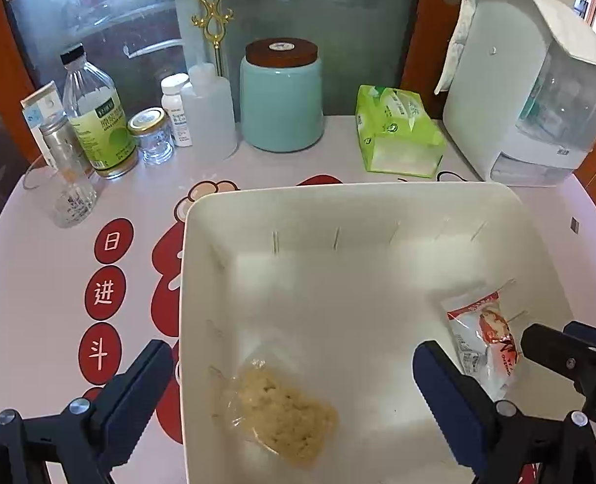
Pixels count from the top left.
What's the 3D distance point (393, 225) to the brown lid at (282, 54)?
Answer: 0.226 metres
Please determine how far apart point (362, 244) and the pink round table at (47, 271) are.
Answer: 0.378 metres
Do you think point (142, 364) or point (140, 236) is closer to the camera?
Answer: point (142, 364)
i need the depth for the pink round table at (47, 271)
Answer: 0.278 metres
Could you estimate how far the brown lid at (282, 54) is from the camera?
Answer: 0.295 metres
Not the pixel distance, the real one: how far is point (517, 392) from point (140, 236)?
Answer: 0.414 metres
